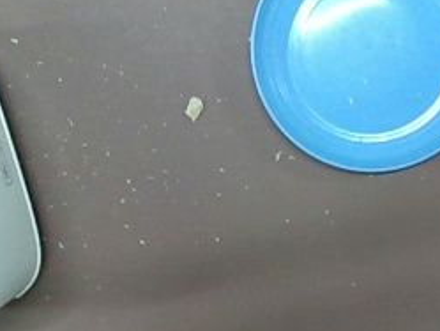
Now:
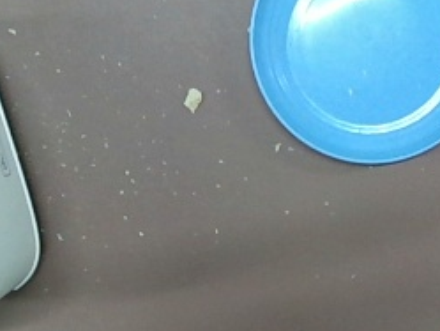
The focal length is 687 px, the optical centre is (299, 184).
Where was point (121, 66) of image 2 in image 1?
[122, 75]
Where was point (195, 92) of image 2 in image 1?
[196, 101]
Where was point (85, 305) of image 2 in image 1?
[86, 313]
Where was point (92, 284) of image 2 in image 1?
[93, 292]
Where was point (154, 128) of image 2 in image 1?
[155, 137]
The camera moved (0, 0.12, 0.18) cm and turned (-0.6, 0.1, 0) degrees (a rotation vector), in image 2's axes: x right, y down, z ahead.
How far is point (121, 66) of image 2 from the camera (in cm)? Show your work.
In image 1: (122, 75)
Lens distortion: small
Without the rotation = (122, 75) rotated by (0.6, -0.1, 0) degrees = (120, 68)
Parallax in y = 68 - 66 = 2 px, too small to triangulate
Estimated depth ≈ 56.9 cm
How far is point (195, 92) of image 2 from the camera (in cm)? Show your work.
In image 1: (196, 101)
Lens distortion: small
Without the rotation = (196, 101) rotated by (0.6, -0.1, 0) degrees = (195, 94)
Parallax in y = 94 - 92 = 2 px, too small to triangulate
Estimated depth ≈ 57.4 cm
